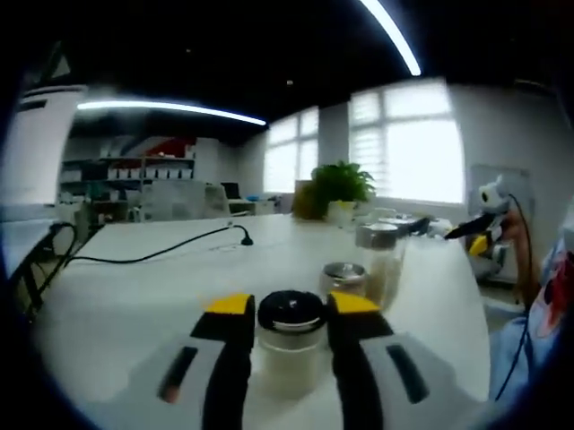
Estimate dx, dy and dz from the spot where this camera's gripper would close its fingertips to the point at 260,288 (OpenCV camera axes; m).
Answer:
(-0.050, 0.078, 0.169)

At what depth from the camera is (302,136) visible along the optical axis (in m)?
3.610

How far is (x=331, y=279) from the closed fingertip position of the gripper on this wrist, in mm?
50

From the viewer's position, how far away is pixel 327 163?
10.280 ft

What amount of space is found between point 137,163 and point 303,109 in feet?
13.934

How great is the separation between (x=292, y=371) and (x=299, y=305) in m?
0.094

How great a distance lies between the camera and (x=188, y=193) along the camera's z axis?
4.185ft

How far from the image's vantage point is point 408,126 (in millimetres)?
2030

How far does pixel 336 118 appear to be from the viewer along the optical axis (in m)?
2.904

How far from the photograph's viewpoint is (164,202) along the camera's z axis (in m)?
1.156

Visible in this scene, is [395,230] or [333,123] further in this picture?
[333,123]

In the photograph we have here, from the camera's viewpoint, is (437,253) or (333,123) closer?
(437,253)

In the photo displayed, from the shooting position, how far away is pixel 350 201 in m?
1.038

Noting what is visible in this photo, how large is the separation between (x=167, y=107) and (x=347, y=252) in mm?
3889

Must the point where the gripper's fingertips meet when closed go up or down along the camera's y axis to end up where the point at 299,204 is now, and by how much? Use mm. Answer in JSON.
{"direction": "up", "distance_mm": 100}

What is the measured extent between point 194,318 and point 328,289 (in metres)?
0.174

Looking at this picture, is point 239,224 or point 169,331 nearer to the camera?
point 169,331

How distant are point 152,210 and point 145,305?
122.9 centimetres

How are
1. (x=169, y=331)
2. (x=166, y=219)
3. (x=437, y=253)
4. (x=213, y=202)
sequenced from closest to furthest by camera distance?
(x=169, y=331) → (x=437, y=253) → (x=166, y=219) → (x=213, y=202)

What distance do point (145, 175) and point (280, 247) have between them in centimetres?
484.9

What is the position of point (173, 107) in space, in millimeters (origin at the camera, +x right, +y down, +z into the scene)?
(-2257, -2015, 2628)

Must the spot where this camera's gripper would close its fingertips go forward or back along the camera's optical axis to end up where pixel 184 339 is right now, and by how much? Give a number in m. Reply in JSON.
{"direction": "back", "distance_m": 0.073}

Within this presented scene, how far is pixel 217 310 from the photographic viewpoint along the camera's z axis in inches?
3.31

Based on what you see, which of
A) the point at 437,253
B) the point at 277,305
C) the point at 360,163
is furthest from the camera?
the point at 360,163

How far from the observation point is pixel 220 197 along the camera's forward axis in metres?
1.962

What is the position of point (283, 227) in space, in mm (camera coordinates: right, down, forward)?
(-37, 73, 880)

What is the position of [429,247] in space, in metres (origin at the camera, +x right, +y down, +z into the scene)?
(0.500, 0.128, 0.539)
